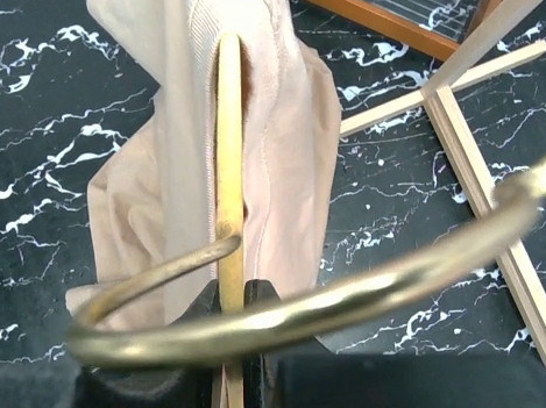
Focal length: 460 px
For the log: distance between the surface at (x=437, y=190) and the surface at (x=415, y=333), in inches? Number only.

5.9

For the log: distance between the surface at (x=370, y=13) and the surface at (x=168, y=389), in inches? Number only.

18.9

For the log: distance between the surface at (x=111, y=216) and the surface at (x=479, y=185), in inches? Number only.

14.0

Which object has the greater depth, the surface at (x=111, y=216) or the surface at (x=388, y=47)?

surface at (x=388, y=47)

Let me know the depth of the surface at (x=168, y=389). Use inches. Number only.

2.5

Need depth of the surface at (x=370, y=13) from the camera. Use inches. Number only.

18.7

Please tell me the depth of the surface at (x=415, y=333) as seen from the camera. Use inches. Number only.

18.0

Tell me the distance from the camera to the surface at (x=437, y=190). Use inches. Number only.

19.0

